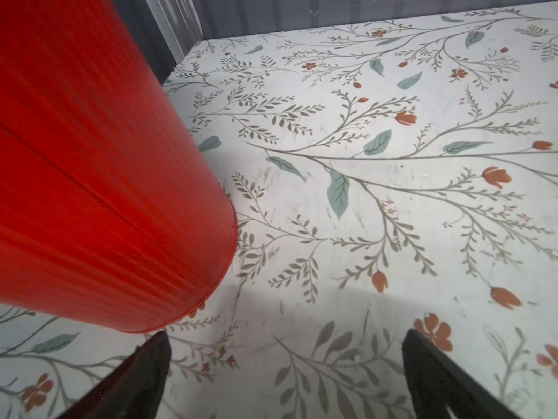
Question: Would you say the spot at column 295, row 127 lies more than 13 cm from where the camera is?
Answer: Yes

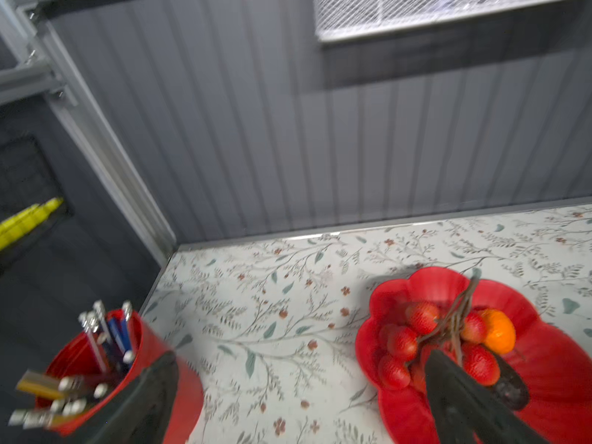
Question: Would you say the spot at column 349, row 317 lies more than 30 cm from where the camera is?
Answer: Yes

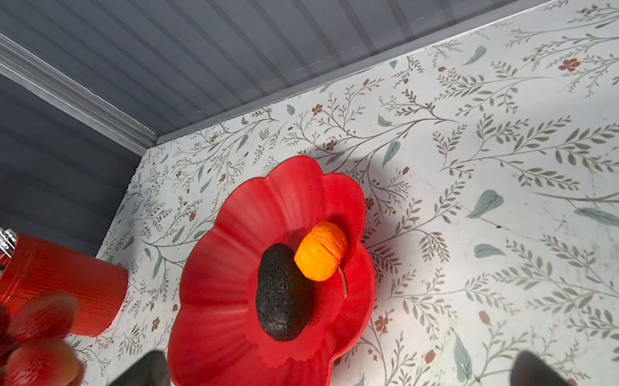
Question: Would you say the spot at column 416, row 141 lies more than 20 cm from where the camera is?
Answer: Yes

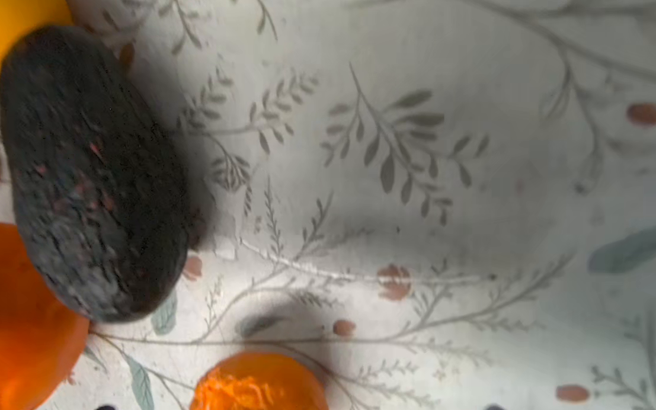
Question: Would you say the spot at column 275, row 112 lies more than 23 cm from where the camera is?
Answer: No

